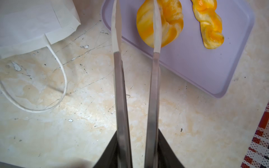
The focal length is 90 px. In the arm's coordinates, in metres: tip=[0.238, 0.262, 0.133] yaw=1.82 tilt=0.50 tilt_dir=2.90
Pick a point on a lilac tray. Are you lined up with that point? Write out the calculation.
Lilac tray: pixel (204, 65)
Going straight down, the gripper lands at: (135, 135)
Offset right in the image ≈ 0.224 m
Offset up in the image ≈ 0.086 m
Image right, in the arm's axes = (cos(yaw), sin(yaw)) = (cos(1.82), sin(1.82)) = (-0.247, 0.969)
Image up, in the arm's axes = (-sin(yaw), cos(yaw)) = (-0.969, -0.247)
Move = offset right * image right + offset up * image up = 0.224 * (-0.247, 0.969) + 0.086 * (-0.969, -0.247) = (-0.139, 0.196) m
Goal = tip + move = (0.238, 0.262) + (-0.139, 0.196) = (0.099, 0.458) m
Distance to move = sqrt((-0.139)^2 + 0.196^2) = 0.240 m
Lined up (within 0.02 m)? 0.240 >= 0.02, so no
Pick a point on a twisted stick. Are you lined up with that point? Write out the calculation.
Twisted stick: pixel (209, 24)
Going straight down, the gripper lands at: (135, 135)
Offset right in the image ≈ 0.209 m
Offset up in the image ≈ 0.176 m
Image right, in the arm's axes = (cos(yaw), sin(yaw)) = (cos(1.82), sin(1.82)) = (-0.247, 0.969)
Image up, in the arm's axes = (-sin(yaw), cos(yaw)) = (-0.969, -0.247)
Move = offset right * image right + offset up * image up = 0.209 * (-0.247, 0.969) + 0.176 * (-0.969, -0.247) = (-0.222, 0.159) m
Goal = tip + move = (0.238, 0.262) + (-0.222, 0.159) = (0.016, 0.421) m
Distance to move = sqrt((-0.222)^2 + 0.159^2) = 0.273 m
Lined up (within 0.02 m)? 0.273 >= 0.02, so no
